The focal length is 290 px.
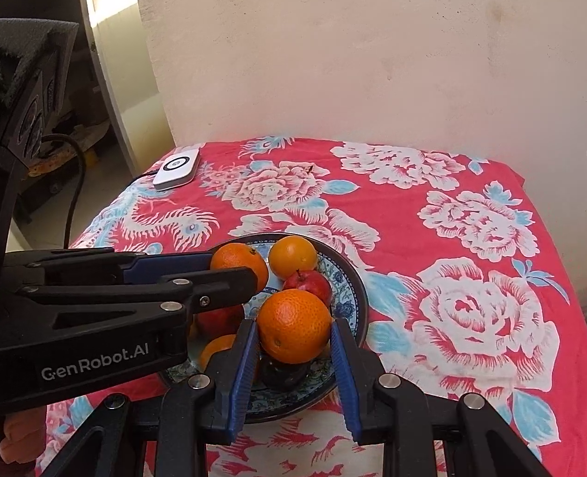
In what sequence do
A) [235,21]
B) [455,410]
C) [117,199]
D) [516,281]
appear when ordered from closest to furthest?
1. [455,410]
2. [516,281]
3. [235,21]
4. [117,199]

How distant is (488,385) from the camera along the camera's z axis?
0.126m

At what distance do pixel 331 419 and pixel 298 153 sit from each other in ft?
1.083

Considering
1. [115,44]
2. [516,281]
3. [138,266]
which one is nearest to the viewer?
[138,266]

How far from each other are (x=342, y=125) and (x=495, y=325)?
0.325 meters

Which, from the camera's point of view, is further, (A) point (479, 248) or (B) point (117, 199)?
(B) point (117, 199)

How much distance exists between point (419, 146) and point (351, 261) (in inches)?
9.73

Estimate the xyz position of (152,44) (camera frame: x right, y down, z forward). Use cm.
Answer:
(-23.6, -33.0, 35.6)

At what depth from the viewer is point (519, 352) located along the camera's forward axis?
0.135 m

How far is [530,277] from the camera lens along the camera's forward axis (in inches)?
7.00

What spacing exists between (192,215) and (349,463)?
27.5 cm

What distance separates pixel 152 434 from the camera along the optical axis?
0.058 m

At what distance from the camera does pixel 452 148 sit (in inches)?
13.68

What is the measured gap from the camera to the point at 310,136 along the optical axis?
0.409m

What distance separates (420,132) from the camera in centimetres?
35.1

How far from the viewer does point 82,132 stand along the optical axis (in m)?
2.254

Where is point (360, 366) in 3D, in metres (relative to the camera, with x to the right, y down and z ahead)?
(0.021, 0.040, 0.082)

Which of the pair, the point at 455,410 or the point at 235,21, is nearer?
the point at 455,410

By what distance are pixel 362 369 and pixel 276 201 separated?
0.776 feet

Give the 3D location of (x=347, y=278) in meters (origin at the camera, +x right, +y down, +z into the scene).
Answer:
(0.037, 0.027, 0.192)

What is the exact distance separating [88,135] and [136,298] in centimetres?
307.6

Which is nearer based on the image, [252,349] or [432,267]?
[252,349]

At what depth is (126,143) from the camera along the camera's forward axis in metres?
1.288
